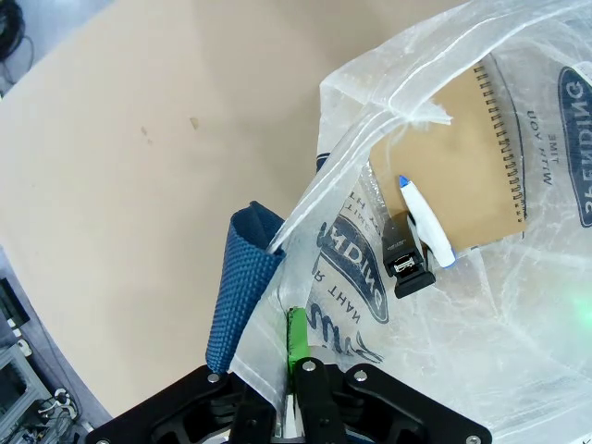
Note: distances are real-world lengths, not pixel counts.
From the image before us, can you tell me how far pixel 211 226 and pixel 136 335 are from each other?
19.4cm

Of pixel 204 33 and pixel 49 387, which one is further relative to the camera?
pixel 49 387

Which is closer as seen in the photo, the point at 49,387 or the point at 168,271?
the point at 168,271

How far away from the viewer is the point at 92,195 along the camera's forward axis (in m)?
0.352

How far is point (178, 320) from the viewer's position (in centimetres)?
38.9

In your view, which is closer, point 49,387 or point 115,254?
point 115,254

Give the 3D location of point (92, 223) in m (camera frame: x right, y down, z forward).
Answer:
(-0.249, -0.004, 0.361)

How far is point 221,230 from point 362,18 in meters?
0.273

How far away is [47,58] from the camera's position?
307 mm

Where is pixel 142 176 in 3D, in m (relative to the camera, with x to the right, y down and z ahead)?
(-0.170, -0.056, 0.345)

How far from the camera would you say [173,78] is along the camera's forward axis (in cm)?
31.8

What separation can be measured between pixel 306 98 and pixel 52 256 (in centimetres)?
38.9

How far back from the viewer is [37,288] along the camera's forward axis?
0.390 m

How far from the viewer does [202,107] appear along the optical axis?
1.069ft

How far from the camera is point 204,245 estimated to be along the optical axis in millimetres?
364

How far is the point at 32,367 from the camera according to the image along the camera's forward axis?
1.540 meters

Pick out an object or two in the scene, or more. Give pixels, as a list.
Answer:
- white marker (425,220)
- brown spiral notebook (462,157)
- black clip (407,264)

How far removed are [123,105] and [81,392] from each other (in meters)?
2.009
